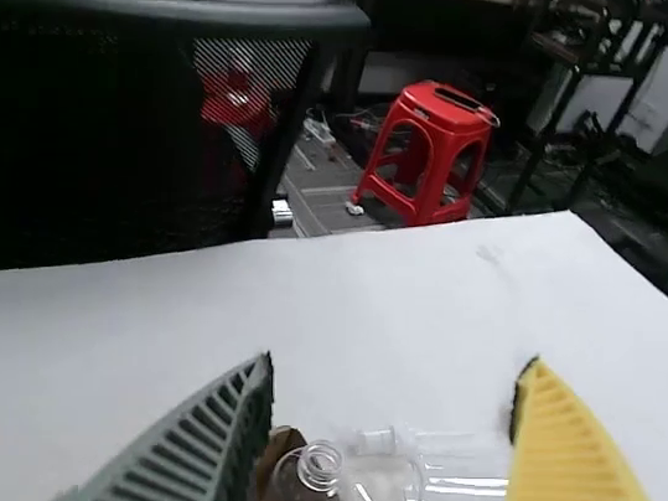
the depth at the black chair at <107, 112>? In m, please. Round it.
0.48 m

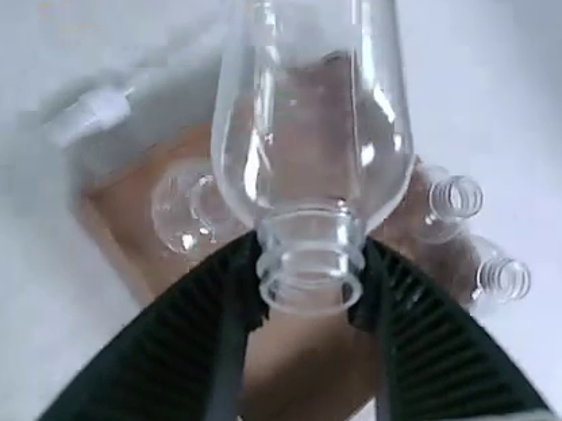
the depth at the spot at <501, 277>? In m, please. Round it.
0.26 m

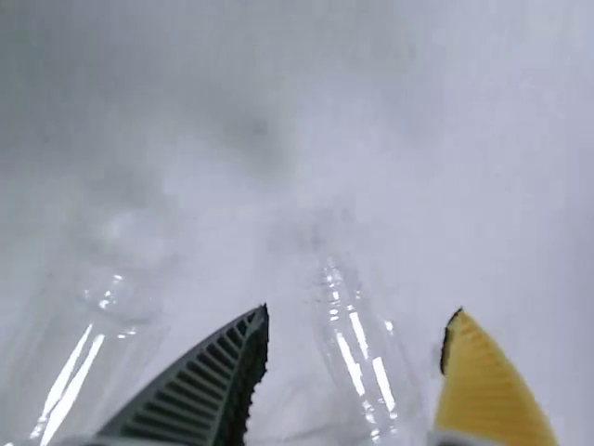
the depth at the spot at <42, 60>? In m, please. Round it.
0.13 m

